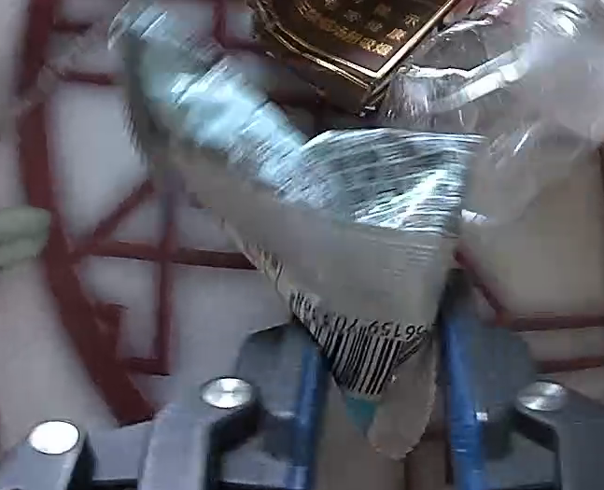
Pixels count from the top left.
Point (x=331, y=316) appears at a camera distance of 10.2 centimetres.
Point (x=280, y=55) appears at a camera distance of 16.1 centimetres.
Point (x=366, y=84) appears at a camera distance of 15.6 centimetres.
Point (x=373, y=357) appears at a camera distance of 10.3 centimetres.
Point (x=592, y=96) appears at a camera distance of 13.0 centimetres.
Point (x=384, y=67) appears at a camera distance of 15.7 centimetres.
